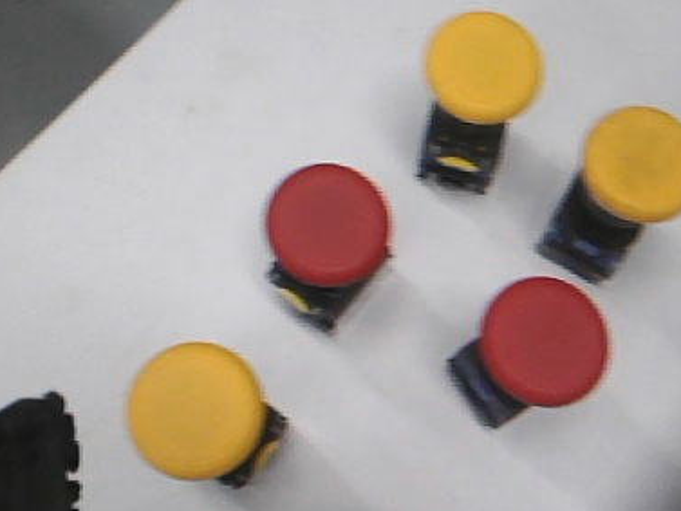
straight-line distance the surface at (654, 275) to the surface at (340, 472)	14 centimetres.
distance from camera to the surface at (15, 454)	9 centimetres.
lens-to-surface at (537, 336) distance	25 centimetres.
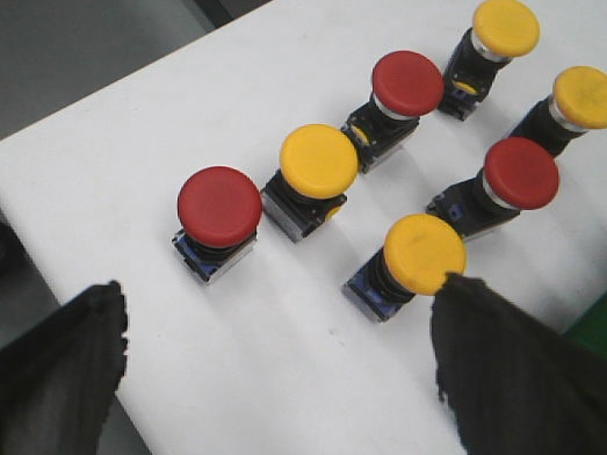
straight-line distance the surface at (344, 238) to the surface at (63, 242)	16 centimetres.
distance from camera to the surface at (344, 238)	34 centimetres.
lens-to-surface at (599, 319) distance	28 centimetres.
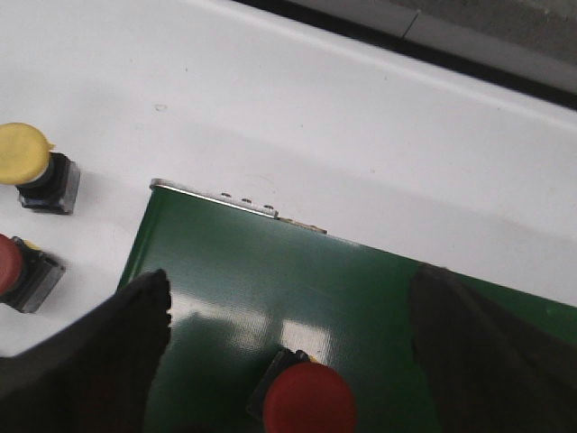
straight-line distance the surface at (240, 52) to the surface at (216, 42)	2 centimetres.
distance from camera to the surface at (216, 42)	38 centimetres.
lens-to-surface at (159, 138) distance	35 centimetres.
